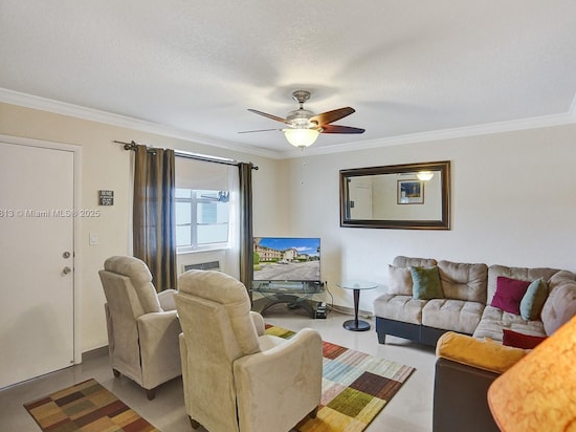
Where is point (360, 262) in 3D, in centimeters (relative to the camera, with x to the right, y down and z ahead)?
(111, 71, 489)

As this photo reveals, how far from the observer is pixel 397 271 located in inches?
160

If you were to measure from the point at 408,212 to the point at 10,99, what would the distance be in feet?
14.7

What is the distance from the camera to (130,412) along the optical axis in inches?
100

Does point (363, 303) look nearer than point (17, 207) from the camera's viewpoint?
No

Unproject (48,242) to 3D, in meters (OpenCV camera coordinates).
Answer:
(-2.28, 0.26, 3.21)

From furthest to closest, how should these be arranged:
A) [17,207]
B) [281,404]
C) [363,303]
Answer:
[363,303] > [17,207] > [281,404]

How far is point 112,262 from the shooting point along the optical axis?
2.89 metres

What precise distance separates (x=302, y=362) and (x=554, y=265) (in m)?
3.12

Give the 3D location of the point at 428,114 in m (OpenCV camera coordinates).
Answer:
(1.53, -1.09, 3.45)

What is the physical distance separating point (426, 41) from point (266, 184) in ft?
12.7

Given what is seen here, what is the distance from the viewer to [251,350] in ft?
6.48

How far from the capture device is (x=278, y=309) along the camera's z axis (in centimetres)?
522

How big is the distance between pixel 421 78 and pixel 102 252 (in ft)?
11.6

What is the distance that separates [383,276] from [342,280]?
692 mm

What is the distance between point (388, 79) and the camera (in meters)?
2.54

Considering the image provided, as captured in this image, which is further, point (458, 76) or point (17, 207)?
point (17, 207)

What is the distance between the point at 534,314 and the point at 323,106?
111 inches

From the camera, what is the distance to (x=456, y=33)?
6.17ft

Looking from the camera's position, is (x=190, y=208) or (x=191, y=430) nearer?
(x=191, y=430)

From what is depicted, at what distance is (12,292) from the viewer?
9.84ft

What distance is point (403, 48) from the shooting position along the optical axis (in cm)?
207

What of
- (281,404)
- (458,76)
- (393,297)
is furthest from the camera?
(393,297)
